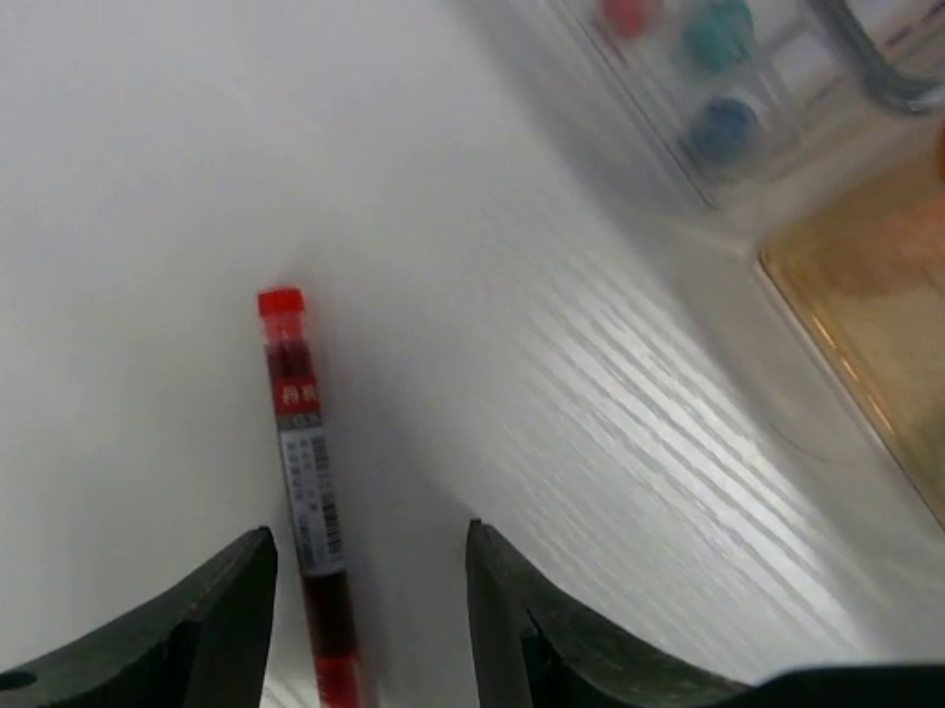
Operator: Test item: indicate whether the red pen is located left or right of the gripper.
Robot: left
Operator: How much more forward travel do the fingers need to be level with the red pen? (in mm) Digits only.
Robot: 35
